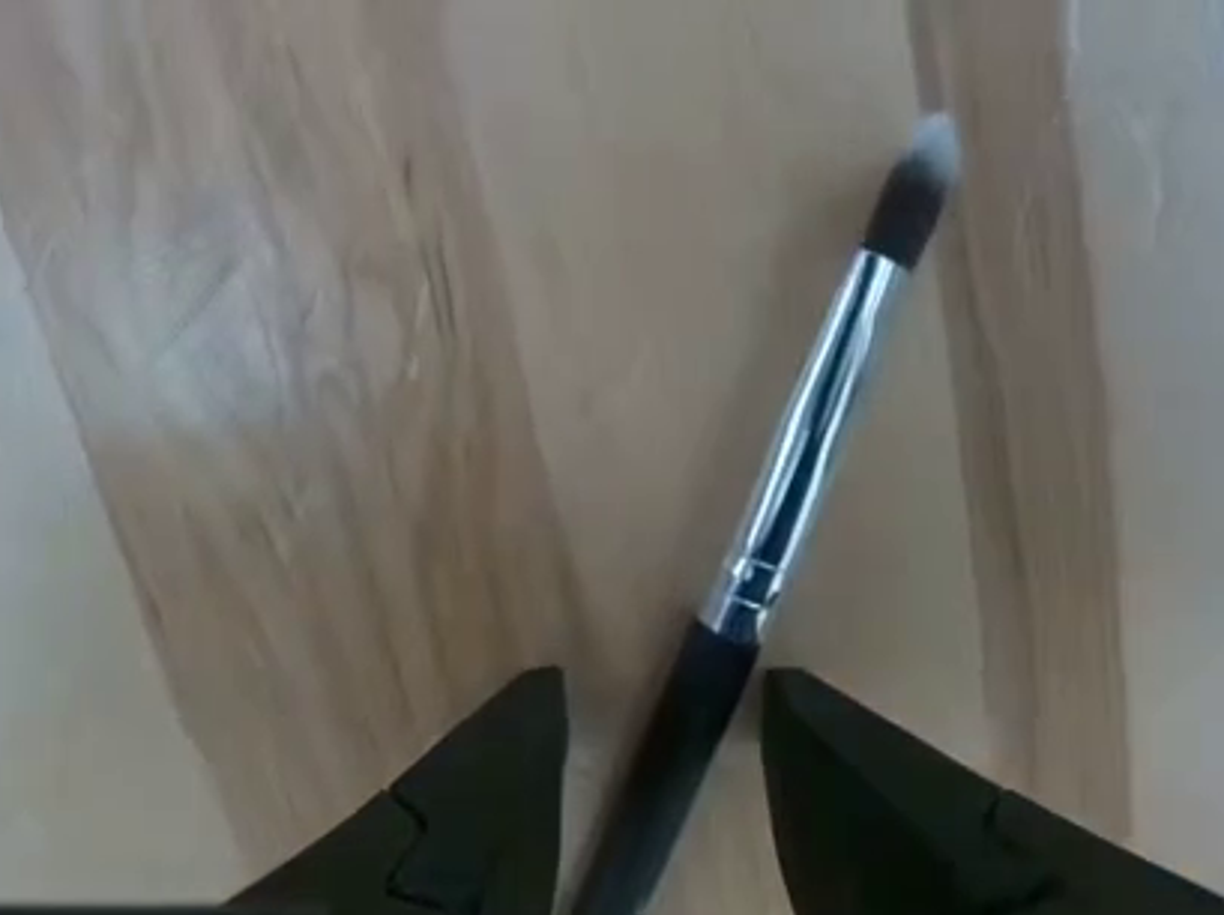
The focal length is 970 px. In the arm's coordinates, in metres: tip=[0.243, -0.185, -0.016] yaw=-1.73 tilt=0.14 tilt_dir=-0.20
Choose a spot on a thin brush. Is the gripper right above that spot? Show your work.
Thin brush: pixel (800, 450)
Going straight down, the gripper lands at: (667, 716)
Error right in the picture ~ 0.013 m
Error up in the picture ~ 0.030 m
Picture right, in the arm's axes = (cos(yaw), sin(yaw)) = (cos(-1.73), sin(-1.73)) = (-0.159, -0.987)
Picture up, in the arm's axes = (-sin(yaw), cos(yaw)) = (0.987, -0.159)
Move = error right * picture right + error up * picture up = 0.013 * (-0.159, -0.987) + 0.030 * (0.987, -0.159) = (0.028, -0.018) m
New position = tip + move = (0.243, -0.185) + (0.028, -0.018) = (0.271, -0.203) m
Length of the move = sqrt(0.028**2 + (-0.018)**2) = 0.033 m
Lined up (within 0.02 m)? 0.033 >= 0.02, so no
